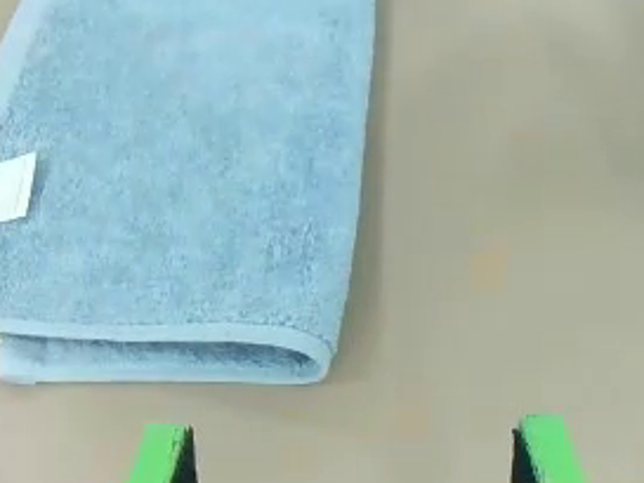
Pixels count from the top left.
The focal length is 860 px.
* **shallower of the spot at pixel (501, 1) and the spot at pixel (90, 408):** the spot at pixel (90, 408)
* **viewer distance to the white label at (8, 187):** 37.5 cm
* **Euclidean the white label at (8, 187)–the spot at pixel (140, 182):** 6.3 cm
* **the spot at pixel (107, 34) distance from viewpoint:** 41.6 cm
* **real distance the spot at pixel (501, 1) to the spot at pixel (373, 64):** 8.0 cm
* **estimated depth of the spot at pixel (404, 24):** 41.8 cm
